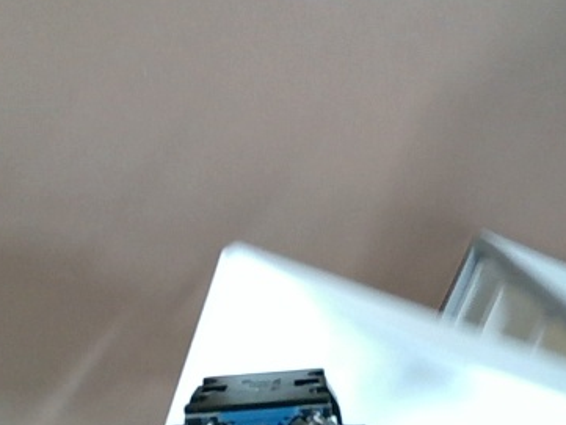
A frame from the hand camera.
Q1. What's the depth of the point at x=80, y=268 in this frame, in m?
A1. 0.479 meters

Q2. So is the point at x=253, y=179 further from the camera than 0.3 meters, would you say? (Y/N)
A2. Y

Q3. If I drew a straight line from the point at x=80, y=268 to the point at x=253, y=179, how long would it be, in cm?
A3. 15.4 centimeters

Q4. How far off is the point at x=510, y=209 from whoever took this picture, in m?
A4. 0.444 meters

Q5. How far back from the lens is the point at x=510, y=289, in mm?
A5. 362 millimeters

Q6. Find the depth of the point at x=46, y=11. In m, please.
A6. 0.447 meters

